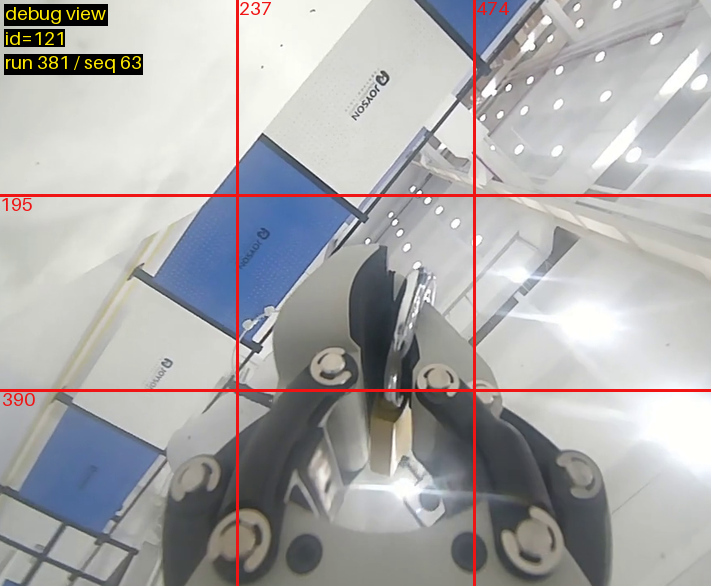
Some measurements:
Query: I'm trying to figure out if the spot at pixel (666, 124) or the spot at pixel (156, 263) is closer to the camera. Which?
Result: the spot at pixel (156, 263)
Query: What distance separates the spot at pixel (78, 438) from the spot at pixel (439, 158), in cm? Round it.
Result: approx. 679 cm
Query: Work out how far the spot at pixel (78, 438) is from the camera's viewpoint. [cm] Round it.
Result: approx. 437 cm
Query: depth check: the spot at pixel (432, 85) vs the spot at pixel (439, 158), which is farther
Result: the spot at pixel (439, 158)
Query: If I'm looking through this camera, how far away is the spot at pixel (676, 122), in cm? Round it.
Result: approx. 409 cm
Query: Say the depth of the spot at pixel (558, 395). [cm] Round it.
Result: approx. 576 cm
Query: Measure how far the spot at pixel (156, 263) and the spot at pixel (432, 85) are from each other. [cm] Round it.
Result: approx. 250 cm
